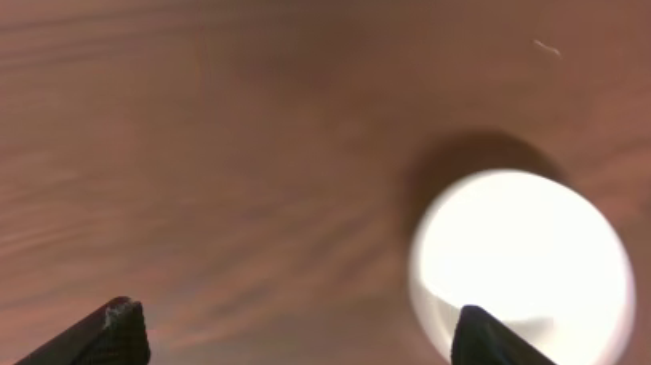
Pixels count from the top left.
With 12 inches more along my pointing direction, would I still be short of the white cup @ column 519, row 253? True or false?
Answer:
false
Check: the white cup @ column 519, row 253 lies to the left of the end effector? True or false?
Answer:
false
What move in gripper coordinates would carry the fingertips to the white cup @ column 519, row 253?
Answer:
right 5.7 inches / down 5.0 inches / forward 8.2 inches
